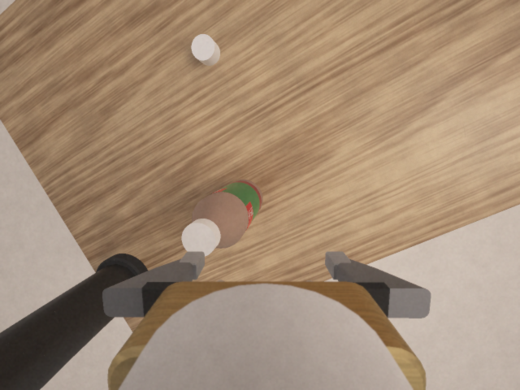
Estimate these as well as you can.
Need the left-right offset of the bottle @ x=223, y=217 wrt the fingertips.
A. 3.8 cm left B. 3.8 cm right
A
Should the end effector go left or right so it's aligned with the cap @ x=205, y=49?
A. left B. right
A
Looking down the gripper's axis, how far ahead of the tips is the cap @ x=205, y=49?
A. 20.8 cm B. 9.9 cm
A
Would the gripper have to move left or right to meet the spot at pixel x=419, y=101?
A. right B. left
A
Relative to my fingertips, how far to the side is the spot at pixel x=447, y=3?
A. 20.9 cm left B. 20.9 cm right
B
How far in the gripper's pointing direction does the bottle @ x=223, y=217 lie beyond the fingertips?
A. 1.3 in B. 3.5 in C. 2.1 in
B
